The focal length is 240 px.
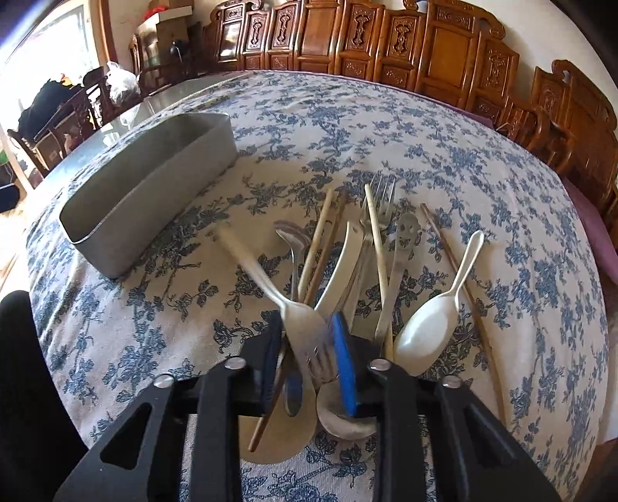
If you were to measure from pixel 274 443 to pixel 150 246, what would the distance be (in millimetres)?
187

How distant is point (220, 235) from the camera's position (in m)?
0.189

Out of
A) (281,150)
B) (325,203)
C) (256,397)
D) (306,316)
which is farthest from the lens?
(281,150)

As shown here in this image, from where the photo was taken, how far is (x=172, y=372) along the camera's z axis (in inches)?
4.89

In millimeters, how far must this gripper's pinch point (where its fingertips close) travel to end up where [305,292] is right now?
32

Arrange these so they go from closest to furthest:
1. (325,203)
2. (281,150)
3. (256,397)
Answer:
(256,397)
(325,203)
(281,150)

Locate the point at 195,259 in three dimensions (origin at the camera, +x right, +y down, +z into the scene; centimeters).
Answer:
(-8.9, -0.1, 17.5)

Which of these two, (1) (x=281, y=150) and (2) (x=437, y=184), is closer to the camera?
(2) (x=437, y=184)

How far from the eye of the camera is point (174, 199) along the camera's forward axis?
0.633 feet

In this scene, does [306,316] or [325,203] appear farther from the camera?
[325,203]

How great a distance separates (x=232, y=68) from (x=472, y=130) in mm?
1649

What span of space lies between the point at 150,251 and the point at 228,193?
0.094m

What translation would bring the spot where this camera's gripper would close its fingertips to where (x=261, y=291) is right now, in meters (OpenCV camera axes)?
(-0.032, -0.015, 0.031)

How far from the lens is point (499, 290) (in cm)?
15.4

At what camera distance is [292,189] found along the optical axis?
0.219 m

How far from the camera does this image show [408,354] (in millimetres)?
124

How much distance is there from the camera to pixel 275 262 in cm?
17.3

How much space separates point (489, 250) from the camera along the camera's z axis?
179 mm

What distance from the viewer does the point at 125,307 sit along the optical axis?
14.9 cm

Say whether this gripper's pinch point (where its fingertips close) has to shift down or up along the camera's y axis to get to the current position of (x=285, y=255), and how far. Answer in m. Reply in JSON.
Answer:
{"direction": "up", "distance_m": 0.040}

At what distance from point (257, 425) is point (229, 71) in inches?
75.66

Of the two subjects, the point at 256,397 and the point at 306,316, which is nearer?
the point at 256,397

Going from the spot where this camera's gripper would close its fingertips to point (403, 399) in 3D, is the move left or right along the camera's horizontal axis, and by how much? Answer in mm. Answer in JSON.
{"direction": "right", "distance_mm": 28}

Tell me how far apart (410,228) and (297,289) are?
4.31 inches

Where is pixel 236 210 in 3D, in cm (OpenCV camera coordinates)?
(-6.4, -4.6, 20.5)

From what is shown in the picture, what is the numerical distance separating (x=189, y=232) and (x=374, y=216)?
0.520 ft

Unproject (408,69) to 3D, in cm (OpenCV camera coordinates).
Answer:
(49.1, -93.7, 80.1)
